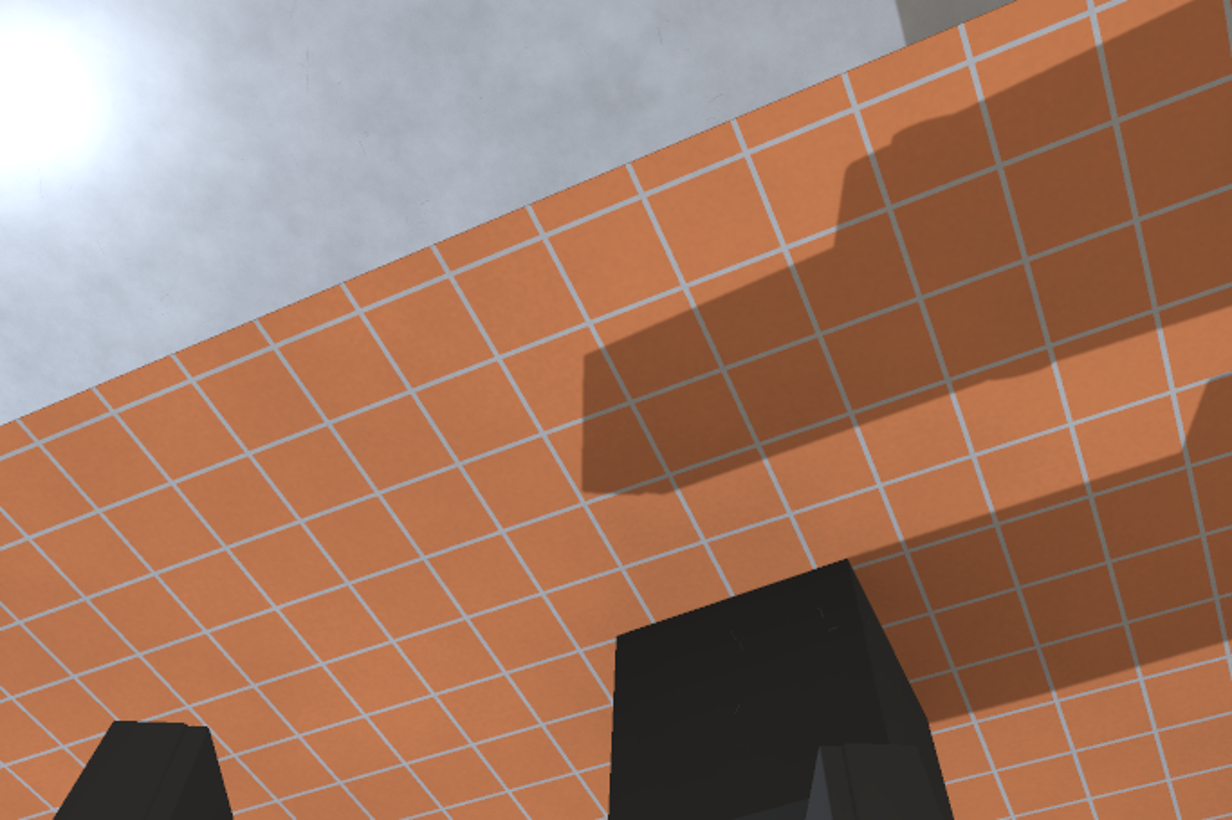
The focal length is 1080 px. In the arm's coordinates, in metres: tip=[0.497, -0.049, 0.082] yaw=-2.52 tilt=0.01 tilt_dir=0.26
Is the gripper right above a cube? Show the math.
Cube: pixel (751, 725)
Going straight down, the gripper lands at: (546, 569)
Error right in the image ≈ 0.026 m
Error up in the image ≈ -0.003 m
Image right, in the arm's axes = (cos(yaw), sin(yaw)) = (cos(-2.52), sin(-2.52)) = (-0.813, -0.582)
Image up, in the arm's axes = (-sin(yaw), cos(yaw)) = (0.582, -0.813)
Move = error right × image right + error up × image up = 0.026 × (-0.813, -0.582) + (-0.003) × (0.582, -0.813) = (-0.023, -0.013) m
Target = tip + move = (0.497, -0.049) + (-0.023, -0.013) = (0.474, -0.062) m
Distance to move = √((-0.023)² + (-0.013)²) = 0.026 m
Lined up (within 0.02 m)? 0.026 ≥ 0.02, so no
